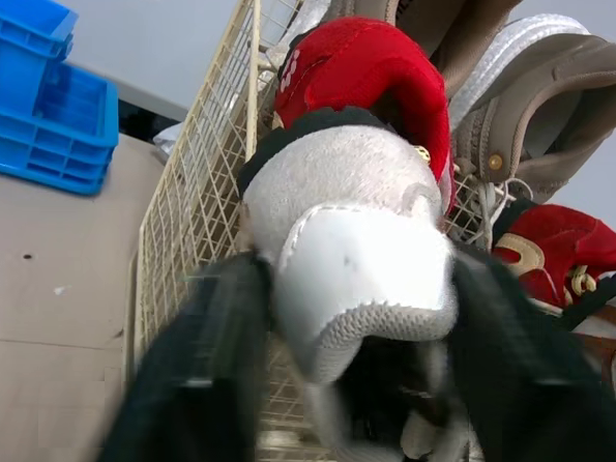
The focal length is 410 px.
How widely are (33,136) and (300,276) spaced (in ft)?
1.189

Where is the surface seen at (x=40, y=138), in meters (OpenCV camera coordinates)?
(-0.230, -0.080, 0.347)

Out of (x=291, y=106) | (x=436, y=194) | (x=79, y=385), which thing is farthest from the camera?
(x=79, y=385)

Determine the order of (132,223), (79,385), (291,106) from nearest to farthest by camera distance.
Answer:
(291,106)
(79,385)
(132,223)

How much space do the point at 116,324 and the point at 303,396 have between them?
225mm

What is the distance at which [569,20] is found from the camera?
0.272m

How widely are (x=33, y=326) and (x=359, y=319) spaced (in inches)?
9.64

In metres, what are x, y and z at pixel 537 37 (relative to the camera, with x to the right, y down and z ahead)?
(0.152, -0.127, 0.266)

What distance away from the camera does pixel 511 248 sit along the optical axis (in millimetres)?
253

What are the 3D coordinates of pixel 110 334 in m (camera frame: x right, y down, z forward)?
(-0.127, 0.066, 0.260)

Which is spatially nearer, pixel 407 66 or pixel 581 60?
pixel 407 66

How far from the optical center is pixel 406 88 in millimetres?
125

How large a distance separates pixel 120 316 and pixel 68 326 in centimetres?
3.4

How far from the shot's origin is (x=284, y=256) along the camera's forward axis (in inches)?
3.17

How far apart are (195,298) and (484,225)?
0.218 m

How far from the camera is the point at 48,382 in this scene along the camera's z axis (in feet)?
0.698

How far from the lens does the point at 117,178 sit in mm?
442

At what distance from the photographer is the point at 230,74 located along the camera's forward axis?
23.0cm

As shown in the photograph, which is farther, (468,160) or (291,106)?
(468,160)

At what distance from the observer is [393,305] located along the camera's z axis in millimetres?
68

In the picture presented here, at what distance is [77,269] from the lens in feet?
0.975

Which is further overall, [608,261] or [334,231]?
[608,261]

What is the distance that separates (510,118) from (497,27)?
0.181ft
